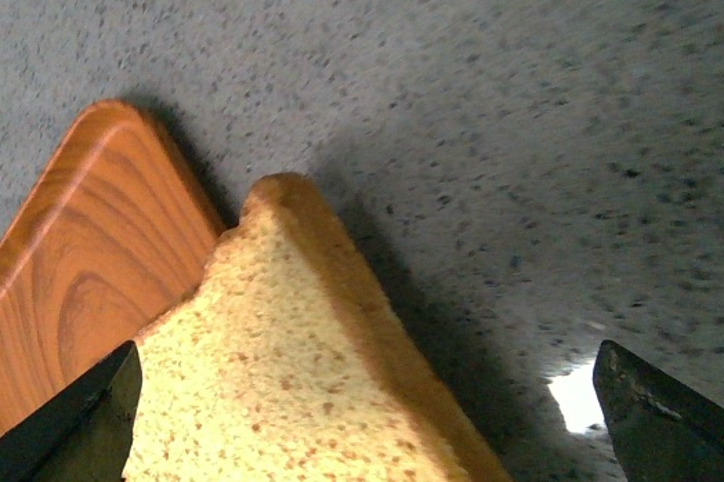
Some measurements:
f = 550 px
### What's the fingertip-to-target distance if the target is the orange wood-grain tray at column 111, row 238? Reply in plain English.
14.3 centimeters from the fingertips.

